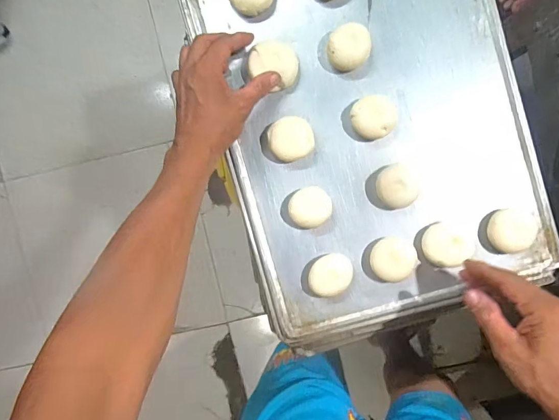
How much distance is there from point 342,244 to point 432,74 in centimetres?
22.1

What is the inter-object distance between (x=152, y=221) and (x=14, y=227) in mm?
1125

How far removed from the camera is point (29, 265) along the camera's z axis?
123.7cm

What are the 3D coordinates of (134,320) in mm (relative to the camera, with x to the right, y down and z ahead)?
(-104, 79, 272)

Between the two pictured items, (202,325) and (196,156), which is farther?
(202,325)

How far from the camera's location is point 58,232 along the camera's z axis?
123.6cm

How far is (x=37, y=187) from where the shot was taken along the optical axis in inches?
46.75

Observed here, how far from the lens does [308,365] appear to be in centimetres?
56.2

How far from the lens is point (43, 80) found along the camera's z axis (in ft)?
3.778

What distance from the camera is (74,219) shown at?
1.246 metres

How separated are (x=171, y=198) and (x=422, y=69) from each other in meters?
0.311

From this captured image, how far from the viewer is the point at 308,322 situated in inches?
17.54

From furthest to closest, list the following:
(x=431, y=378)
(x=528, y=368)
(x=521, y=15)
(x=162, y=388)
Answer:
(x=162, y=388) → (x=431, y=378) → (x=521, y=15) → (x=528, y=368)

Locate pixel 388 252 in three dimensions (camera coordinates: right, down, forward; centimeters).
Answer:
(12.2, 4.8, 41.4)

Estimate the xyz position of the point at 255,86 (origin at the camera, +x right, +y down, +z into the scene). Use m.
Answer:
(-0.025, -0.132, 0.399)

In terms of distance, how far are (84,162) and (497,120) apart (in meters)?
1.190

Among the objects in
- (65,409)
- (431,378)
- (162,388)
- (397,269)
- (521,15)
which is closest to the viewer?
(65,409)

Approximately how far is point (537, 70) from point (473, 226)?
1.133ft

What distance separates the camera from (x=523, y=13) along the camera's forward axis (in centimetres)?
57.8

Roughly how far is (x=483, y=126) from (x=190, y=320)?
0.999 m

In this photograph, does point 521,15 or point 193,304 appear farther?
point 193,304

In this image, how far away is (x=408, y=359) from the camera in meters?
0.887

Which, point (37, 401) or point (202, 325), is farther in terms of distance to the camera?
point (202, 325)
